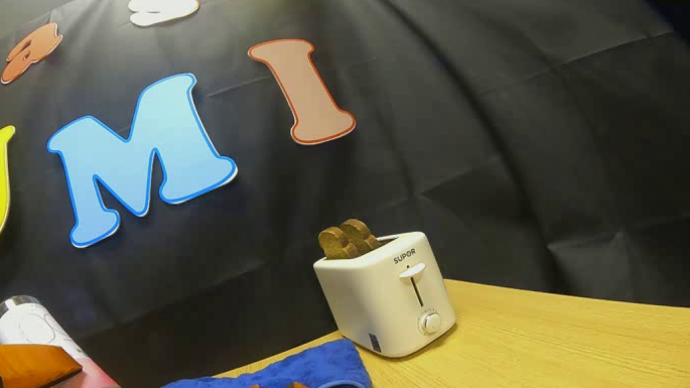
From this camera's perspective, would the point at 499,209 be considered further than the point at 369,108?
No

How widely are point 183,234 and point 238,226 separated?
0.327 ft

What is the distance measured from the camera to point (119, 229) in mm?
470

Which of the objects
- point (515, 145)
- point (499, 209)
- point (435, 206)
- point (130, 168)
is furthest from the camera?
point (435, 206)

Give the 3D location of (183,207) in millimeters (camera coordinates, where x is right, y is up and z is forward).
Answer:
(-284, -19, 523)

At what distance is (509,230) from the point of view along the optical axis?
60.4 cm

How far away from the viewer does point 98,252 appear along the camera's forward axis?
0.445 metres

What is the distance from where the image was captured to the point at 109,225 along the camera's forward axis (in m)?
0.463

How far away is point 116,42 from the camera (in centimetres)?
60.3

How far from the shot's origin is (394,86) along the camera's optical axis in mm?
731

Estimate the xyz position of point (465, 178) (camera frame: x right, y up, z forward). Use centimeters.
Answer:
(25.6, 4.4, 65.0)

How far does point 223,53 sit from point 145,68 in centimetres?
18.5

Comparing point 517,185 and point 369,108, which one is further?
point 369,108

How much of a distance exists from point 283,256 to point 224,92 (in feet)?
1.344

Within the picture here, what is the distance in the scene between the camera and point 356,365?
13.21 inches

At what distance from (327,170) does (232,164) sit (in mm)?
189

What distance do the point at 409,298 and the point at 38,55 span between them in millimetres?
1122

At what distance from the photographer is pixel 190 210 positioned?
1.725ft

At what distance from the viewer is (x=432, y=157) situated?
690mm

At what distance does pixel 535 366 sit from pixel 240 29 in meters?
0.923

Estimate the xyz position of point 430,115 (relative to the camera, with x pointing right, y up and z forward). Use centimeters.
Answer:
(19.4, 20.0, 68.6)

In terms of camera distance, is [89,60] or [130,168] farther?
[89,60]

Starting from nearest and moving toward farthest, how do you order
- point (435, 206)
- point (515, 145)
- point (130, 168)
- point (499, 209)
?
point (130, 168) < point (515, 145) < point (499, 209) < point (435, 206)
